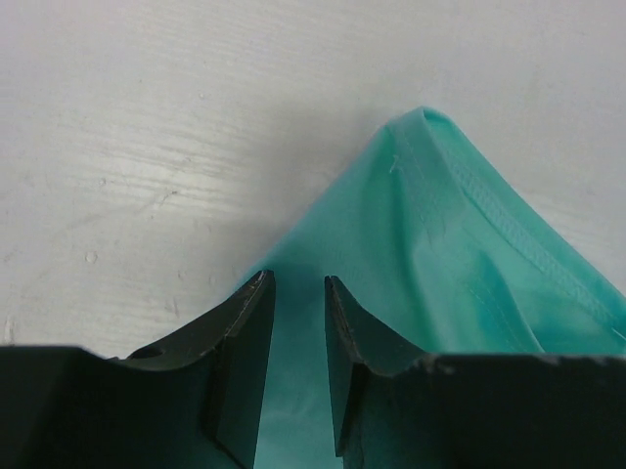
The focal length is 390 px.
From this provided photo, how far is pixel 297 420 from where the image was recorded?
0.161 m

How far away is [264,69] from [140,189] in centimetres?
6.5

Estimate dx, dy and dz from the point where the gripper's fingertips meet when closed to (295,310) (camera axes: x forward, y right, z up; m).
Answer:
(0.008, -0.001, -0.012)

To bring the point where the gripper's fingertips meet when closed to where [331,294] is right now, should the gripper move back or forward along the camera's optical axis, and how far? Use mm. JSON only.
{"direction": "back", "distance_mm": 28}

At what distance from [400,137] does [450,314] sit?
0.247ft

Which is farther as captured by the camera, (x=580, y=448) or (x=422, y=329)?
(x=422, y=329)

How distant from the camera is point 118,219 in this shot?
0.146 meters

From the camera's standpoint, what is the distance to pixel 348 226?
15.3 centimetres

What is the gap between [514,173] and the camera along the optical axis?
0.159 m

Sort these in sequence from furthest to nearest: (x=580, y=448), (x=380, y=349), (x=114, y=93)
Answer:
(x=114, y=93), (x=380, y=349), (x=580, y=448)

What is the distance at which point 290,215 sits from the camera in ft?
0.500

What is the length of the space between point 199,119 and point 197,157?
1.4 centimetres

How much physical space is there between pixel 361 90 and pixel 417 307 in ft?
0.294

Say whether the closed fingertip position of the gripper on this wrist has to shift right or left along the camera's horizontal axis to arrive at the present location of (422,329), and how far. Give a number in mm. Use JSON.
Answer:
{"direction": "right", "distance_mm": 51}

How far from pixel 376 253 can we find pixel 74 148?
4.78 inches

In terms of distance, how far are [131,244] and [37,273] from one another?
37mm

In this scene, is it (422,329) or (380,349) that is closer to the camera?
(380,349)

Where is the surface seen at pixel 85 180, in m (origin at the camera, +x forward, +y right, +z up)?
(0.143, -0.085, 0.022)

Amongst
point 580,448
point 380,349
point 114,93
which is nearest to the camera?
point 580,448

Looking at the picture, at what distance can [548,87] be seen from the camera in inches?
6.11

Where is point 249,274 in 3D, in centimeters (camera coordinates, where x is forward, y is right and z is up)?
(15.3, -2.4, -1.4)

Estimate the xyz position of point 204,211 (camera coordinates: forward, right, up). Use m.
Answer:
(0.149, -0.041, 0.011)

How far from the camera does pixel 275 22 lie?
0.466 ft

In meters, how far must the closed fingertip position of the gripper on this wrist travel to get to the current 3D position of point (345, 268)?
0.021

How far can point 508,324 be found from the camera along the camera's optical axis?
6.42 inches

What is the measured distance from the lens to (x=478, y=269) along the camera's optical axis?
6.26 inches
